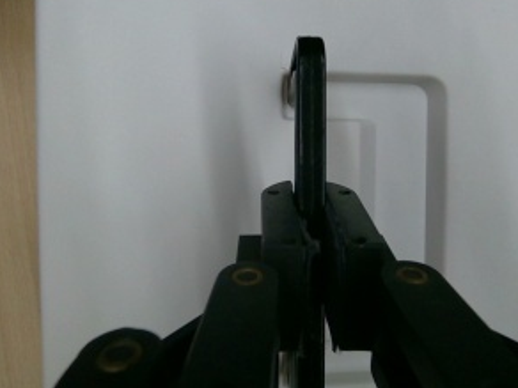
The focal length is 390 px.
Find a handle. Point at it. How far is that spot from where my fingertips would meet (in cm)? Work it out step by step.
Where the fingertips would meet: at (303, 208), depth: about 11.2 cm
Handle: at (309, 124), depth: about 9.0 cm
Ahead = object depth - fingertip depth = 9.0 - 11.2 = -2.2 cm
Right of the fingertips: about 0.0 cm
Down from the fingertips: about -2.1 cm
Straight-line distance = sqrt(ahead^2 + right^2 + down^2) = sqrt((-2.2)^2 + 0.0^2 + (-2.1)^2) = 3.0 cm
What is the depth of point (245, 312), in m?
0.061
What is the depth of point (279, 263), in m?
0.076
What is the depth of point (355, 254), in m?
0.075
